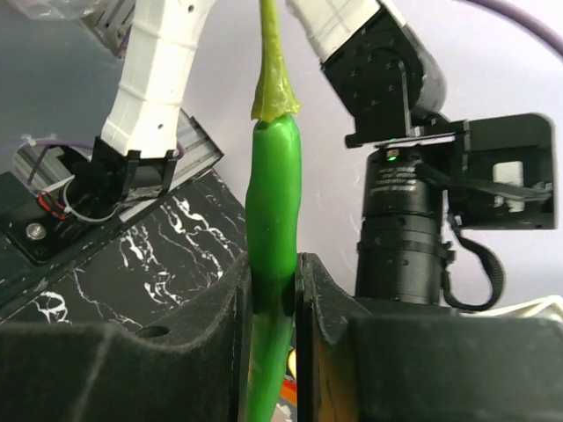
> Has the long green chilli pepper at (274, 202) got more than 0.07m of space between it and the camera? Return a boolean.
True
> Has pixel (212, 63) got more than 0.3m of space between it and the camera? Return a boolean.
True
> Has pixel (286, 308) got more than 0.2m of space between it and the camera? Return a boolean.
False
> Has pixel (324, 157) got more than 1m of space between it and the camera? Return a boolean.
False
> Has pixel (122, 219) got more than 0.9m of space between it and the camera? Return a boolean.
False
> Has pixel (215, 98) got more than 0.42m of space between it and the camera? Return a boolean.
True
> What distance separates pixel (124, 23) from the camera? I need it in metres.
0.697
